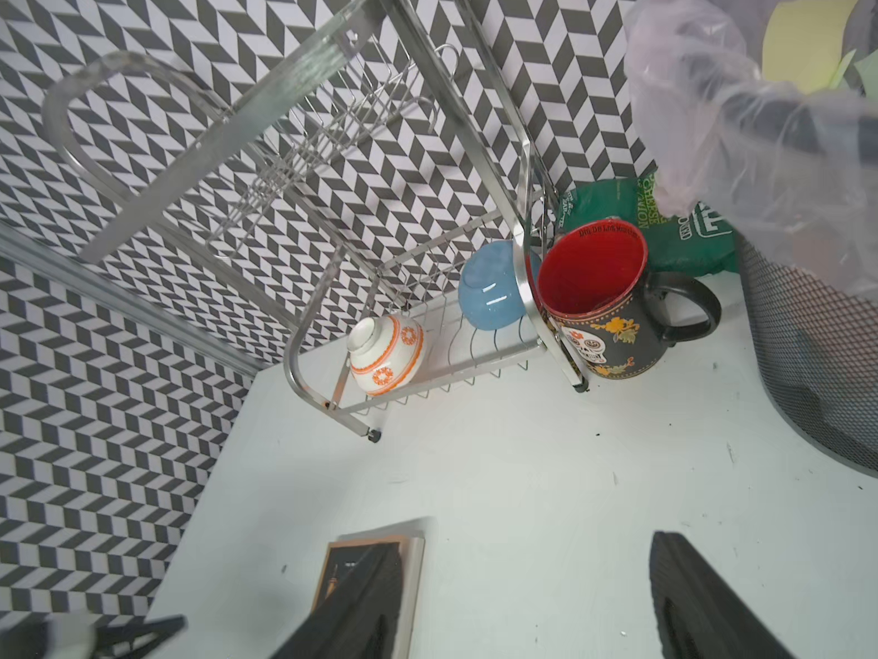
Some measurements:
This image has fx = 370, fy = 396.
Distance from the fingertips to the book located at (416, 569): 340 millimeters.
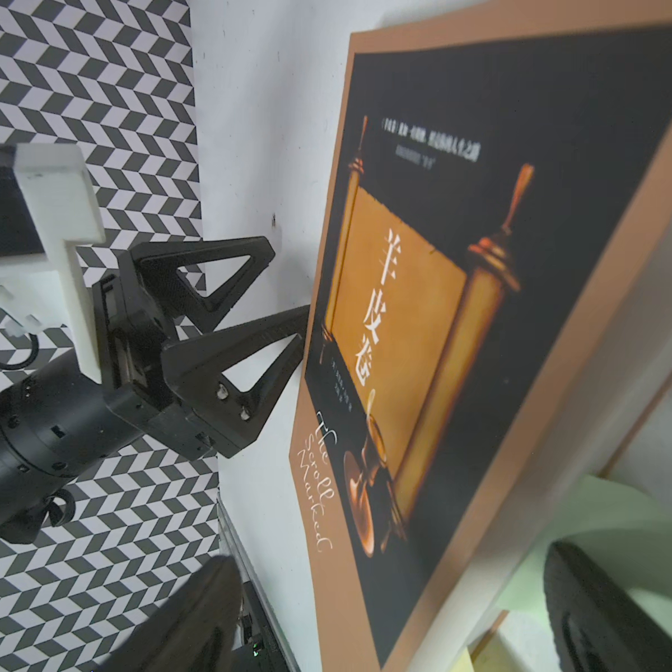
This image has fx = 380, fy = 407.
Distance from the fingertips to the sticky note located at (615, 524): 60 millimeters.
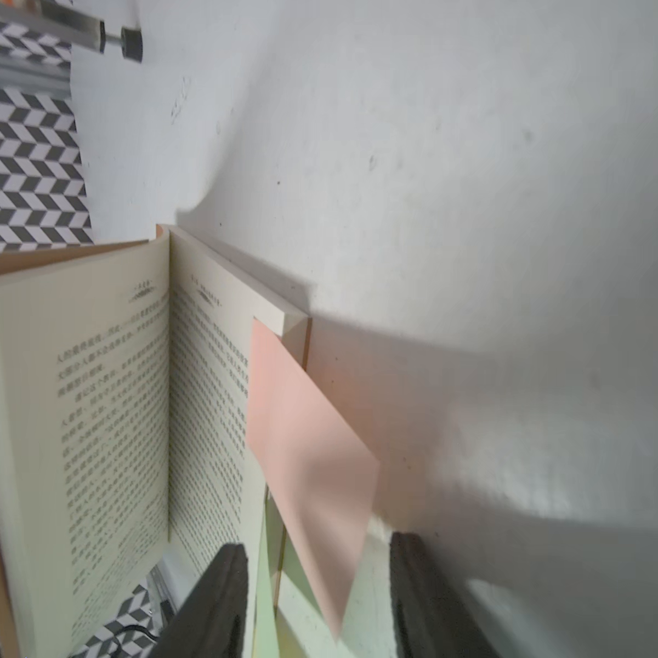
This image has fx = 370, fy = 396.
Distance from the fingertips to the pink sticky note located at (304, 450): 25 millimeters.
